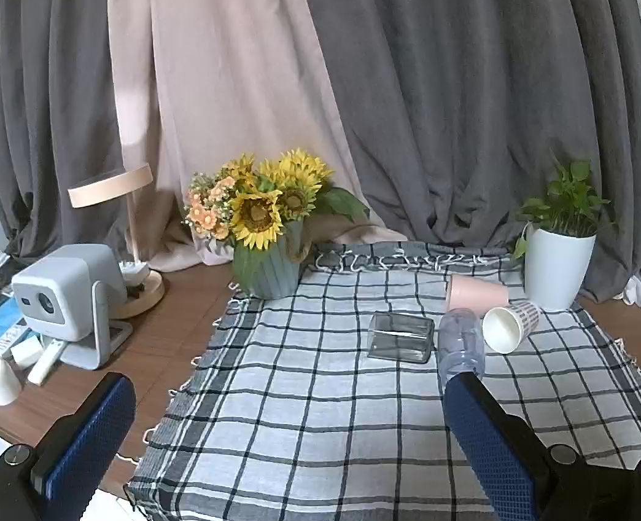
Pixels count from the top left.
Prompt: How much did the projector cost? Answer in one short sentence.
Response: The photo can't tell us what the projector cost.

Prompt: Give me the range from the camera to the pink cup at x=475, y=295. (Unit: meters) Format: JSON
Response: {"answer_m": 0.592}

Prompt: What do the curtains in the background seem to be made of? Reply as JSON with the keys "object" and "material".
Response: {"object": "curtains", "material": "fabric"}

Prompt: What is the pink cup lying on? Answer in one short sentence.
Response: It is lying on a checked cloth.

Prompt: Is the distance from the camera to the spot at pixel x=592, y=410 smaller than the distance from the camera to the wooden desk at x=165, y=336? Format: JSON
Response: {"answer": true}

